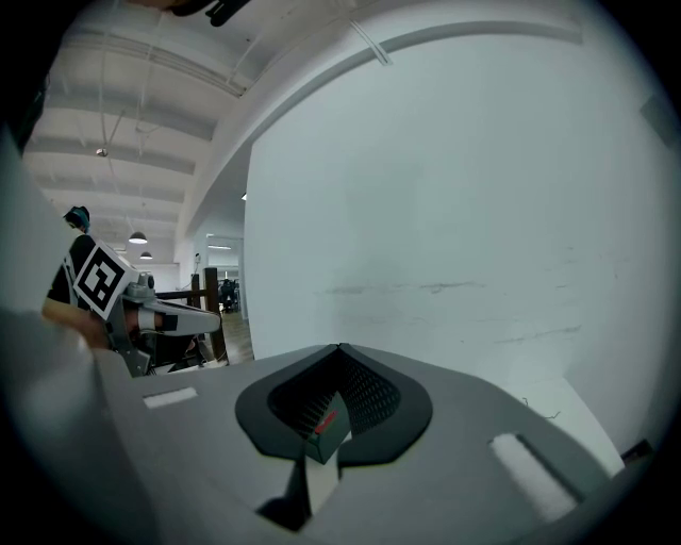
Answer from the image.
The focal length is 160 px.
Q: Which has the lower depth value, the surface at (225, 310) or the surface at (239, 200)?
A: The surface at (239, 200)
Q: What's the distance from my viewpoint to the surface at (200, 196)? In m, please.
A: Around 1.59 m
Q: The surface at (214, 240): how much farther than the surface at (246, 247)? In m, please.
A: Around 2.69 m
